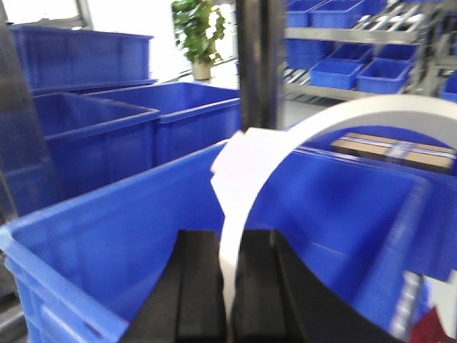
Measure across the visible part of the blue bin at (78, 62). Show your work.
Physical size ≈ 18.2 cm
Edges: (77, 88), (80, 30)
Size in pixels = √((80 − 77)² + (88 − 30)²) = 58 px
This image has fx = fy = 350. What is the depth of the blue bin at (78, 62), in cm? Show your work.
Depth = focal length × physical size / size in pixels = 350 × 18.2 / 58 = 109.8 cm
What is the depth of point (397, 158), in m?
0.790
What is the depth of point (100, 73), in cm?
116.1
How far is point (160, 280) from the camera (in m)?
0.092
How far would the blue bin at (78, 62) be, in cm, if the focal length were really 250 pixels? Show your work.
Depth = focal length × physical size / size in pixels = 250 × 18.2 / 58 = 78.4 cm
